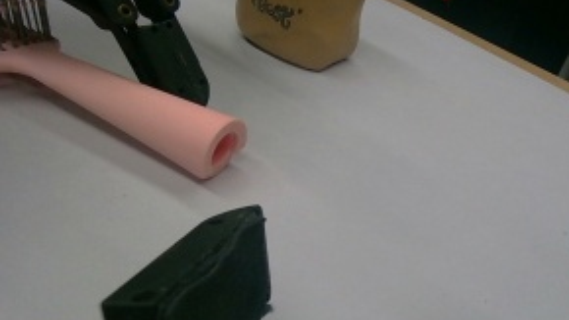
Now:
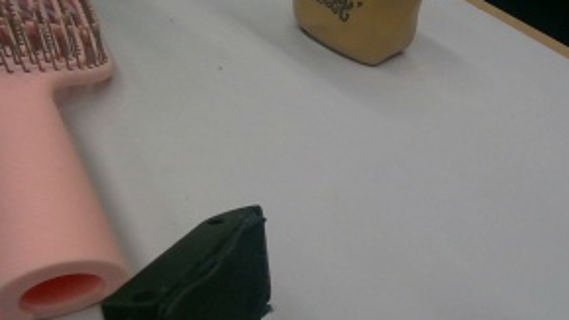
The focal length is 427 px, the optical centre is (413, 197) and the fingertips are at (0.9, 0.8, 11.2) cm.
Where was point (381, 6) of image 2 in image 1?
[321, 13]
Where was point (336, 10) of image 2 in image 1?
[278, 18]
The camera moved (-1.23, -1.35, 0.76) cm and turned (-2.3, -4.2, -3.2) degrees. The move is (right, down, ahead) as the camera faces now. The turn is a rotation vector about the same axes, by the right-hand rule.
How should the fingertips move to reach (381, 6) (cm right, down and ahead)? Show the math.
Same point in image 1: (321, 13)
Lens distortion: small, but the point shifts too little to triangulate reliably
Depth: about 26.2 cm
Right of the camera = (x - centre x) * depth / focal length = (381 - 413) * 26.2 / 427 = -2.0 cm
Down from the camera = (y - centre y) * depth / focal length = (6 - 197) * 26.2 / 427 = -11.7 cm
From the fingertips = (right, down, depth) - fingertips = (-2.0, -11.7, 26.2) - (0.9, 0.8, 11.2) = (-2.9, -12.5, 15.0) cm
Is that point where the fingertips would close? no
